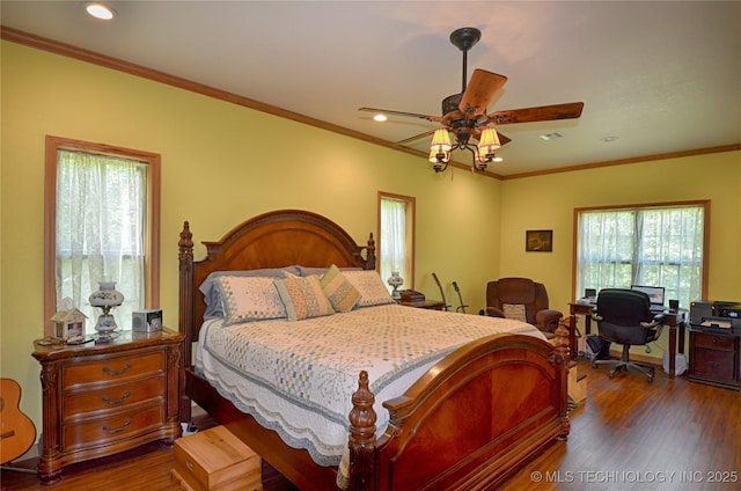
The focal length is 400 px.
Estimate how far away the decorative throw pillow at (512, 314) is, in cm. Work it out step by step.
Edges: (502, 312), (526, 312)
Actual size ≈ 33.7 cm
Size in the image = 526 - 502 = 24 px
Depth = focal length × actual size / size in the image = 400 × 33.7 / 24 = 561.7 cm
